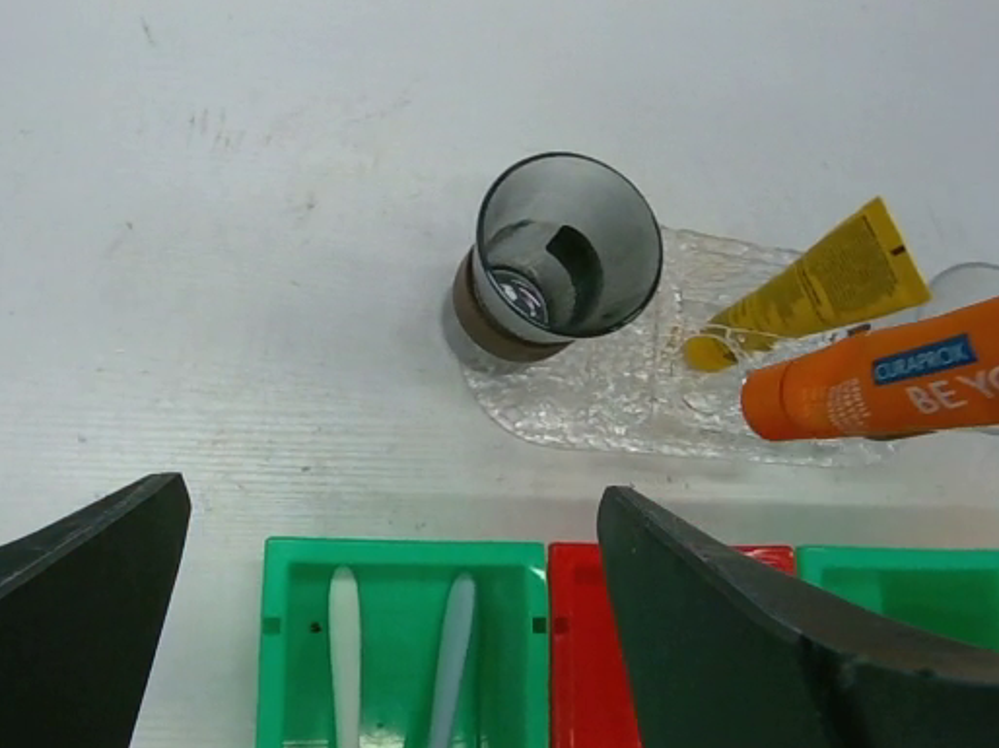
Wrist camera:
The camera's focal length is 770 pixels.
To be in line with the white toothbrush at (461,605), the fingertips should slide 27 mm to the right.
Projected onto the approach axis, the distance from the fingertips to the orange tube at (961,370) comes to 56 mm.
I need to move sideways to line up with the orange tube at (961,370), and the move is 149 mm to the right.
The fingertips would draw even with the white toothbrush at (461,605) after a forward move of 85 mm.
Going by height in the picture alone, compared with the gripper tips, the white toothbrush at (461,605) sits lower.
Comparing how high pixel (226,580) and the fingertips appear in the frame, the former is lower.
